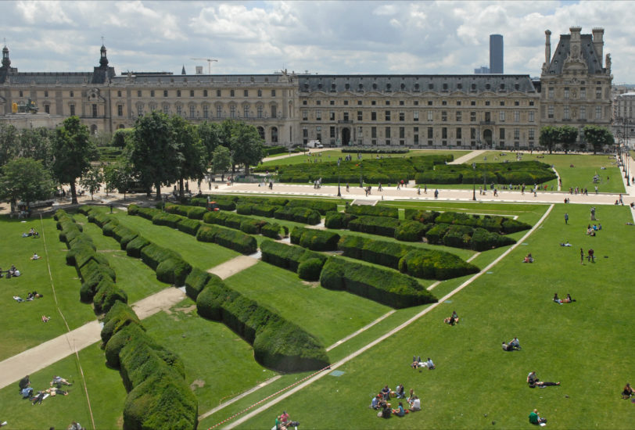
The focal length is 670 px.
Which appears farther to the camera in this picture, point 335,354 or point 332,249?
point 332,249

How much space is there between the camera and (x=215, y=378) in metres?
34.6

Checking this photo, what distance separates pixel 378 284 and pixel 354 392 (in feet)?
46.2

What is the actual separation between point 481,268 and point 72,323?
2903 centimetres

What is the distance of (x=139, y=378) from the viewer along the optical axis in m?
31.5

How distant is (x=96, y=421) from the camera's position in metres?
30.2

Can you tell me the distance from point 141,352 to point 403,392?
13207 millimetres

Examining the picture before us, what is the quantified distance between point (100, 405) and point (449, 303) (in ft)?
71.7

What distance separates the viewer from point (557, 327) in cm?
3772

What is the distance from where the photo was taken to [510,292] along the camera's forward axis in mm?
43844

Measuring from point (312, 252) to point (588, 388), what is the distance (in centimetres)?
2652

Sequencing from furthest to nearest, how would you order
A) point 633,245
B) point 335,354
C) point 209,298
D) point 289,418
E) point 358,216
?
point 358,216
point 633,245
point 209,298
point 335,354
point 289,418

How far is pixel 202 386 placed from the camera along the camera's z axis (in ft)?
111

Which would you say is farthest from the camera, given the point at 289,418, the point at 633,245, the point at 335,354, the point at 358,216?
the point at 358,216

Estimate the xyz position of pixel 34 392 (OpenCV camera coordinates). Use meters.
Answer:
(-13.99, 8.80, 33.00)

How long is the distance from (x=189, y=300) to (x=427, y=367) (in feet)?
66.4

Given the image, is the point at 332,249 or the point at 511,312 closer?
the point at 511,312

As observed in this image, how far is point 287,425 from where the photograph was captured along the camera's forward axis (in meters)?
28.6

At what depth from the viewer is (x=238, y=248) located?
5962 centimetres

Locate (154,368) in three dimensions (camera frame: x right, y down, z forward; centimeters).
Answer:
(-773, 728, 3161)

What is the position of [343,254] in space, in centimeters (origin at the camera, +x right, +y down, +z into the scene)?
(223, 336, 5675)

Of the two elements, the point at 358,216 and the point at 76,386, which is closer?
the point at 76,386

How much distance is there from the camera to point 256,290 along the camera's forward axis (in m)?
49.1
